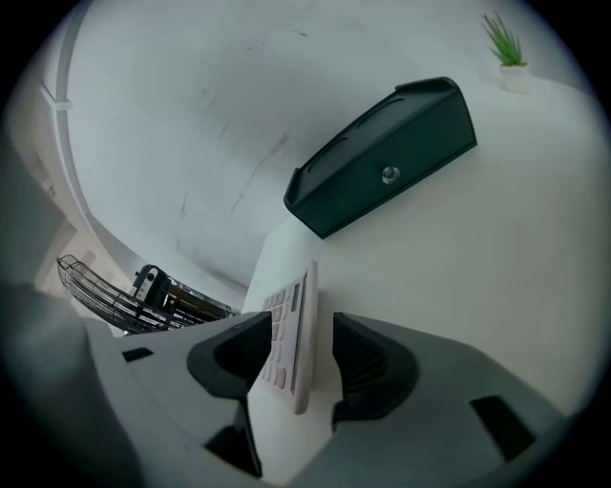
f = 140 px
Estimate how far from the lens the spot at x=361, y=275 is.
[A] 10 cm [B] 15 cm [C] 23 cm
=> [B]
Would you say the spot at x=403, y=295 sits under 6 cm away from the camera?
[A] Yes [B] No
=> [B]
What's the front-to-back distance from the spot at x=435, y=219 to the spot at x=373, y=159, relative to the camera?
[A] 1 cm [B] 5 cm [C] 2 cm [D] 10 cm
=> [C]
How much farther from the camera is the spot at x=266, y=192 than the spot at x=376, y=296?
[A] 23 cm [B] 37 cm [C] 99 cm [D] 60 cm
=> [A]
